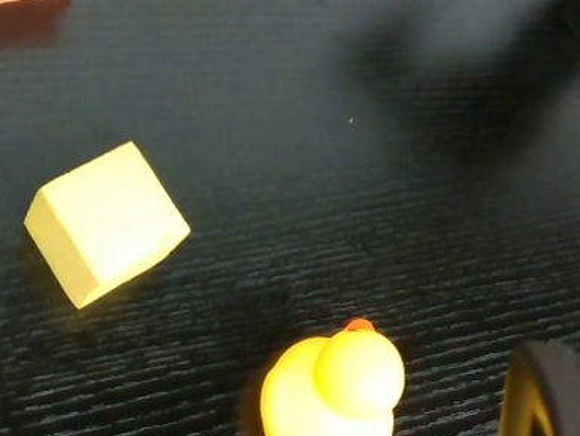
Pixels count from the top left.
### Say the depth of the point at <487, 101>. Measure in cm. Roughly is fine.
42 centimeters

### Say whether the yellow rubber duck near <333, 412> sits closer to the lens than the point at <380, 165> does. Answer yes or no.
yes

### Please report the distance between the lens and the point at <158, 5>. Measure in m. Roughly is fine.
0.37 meters

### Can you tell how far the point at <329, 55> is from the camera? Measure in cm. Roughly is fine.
40 centimeters

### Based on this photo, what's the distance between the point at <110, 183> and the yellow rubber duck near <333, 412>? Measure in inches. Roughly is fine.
4 inches

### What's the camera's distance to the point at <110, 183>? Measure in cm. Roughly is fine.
30 centimeters

